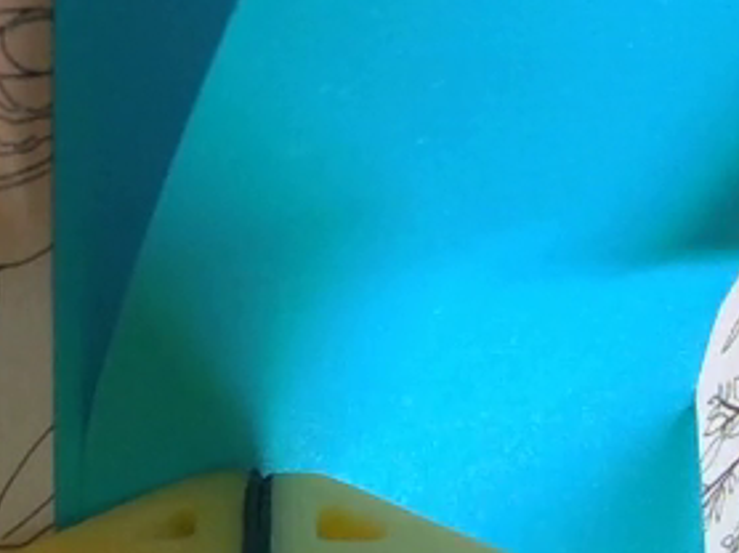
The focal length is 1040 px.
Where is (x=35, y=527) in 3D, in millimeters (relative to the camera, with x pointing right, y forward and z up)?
(-26, 80, -19)

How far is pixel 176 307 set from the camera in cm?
8.1

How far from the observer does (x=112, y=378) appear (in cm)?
7.9

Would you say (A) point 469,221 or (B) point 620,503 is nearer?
(A) point 469,221

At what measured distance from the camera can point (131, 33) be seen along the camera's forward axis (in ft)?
0.23

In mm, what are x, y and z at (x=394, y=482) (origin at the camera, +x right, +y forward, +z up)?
(2, 112, -21)

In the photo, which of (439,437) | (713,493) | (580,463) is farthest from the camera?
(713,493)

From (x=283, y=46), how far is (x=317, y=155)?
0.01 m

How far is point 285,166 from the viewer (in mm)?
83

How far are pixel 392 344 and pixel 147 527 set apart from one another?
1.23 inches

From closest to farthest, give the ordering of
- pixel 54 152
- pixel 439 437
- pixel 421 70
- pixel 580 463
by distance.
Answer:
1. pixel 54 152
2. pixel 421 70
3. pixel 439 437
4. pixel 580 463

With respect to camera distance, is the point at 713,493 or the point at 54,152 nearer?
the point at 54,152

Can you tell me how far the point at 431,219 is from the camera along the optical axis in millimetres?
99

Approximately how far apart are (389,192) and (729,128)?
64 millimetres

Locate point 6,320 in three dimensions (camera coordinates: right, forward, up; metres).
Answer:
(-0.025, 0.071, -0.003)

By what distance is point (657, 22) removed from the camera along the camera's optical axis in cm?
11.4

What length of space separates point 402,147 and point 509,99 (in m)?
0.01

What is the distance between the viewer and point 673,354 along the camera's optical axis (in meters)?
0.15

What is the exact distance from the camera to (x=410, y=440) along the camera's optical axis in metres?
0.11

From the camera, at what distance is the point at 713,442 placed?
0.18 metres

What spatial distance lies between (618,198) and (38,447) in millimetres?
74

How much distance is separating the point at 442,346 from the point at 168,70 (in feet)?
0.16

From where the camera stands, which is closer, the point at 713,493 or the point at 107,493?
the point at 107,493
